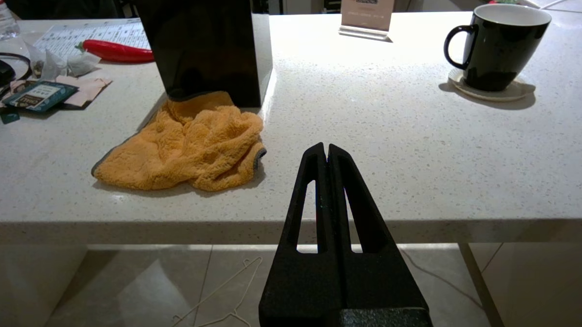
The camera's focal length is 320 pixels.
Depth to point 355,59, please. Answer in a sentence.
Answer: Point 355,59 appears at a camera distance of 56.8 centimeters.
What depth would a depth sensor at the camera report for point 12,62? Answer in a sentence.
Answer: The picture puts point 12,62 at a depth of 60.5 centimeters.
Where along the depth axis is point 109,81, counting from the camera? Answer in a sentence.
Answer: The camera depth at point 109,81 is 53.2 centimeters.
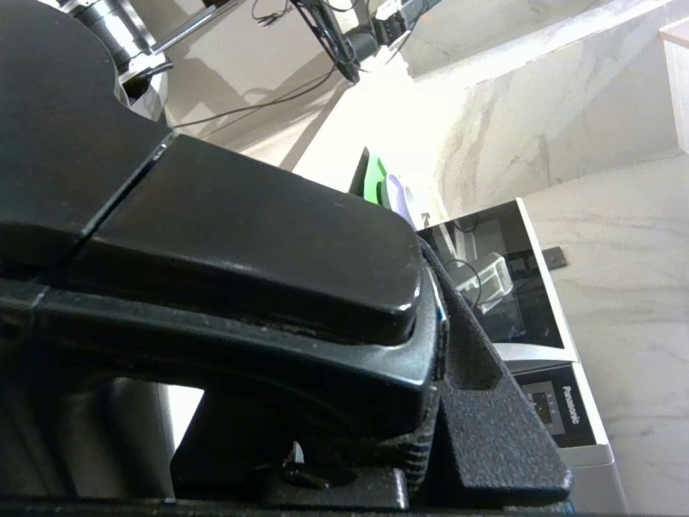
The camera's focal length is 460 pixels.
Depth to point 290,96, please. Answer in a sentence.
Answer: Point 290,96 appears at a camera distance of 144.4 centimeters.
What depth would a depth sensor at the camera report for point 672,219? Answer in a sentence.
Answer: The picture puts point 672,219 at a depth of 115.9 centimeters.
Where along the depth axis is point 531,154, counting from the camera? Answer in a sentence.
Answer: The camera depth at point 531,154 is 145.2 centimeters.
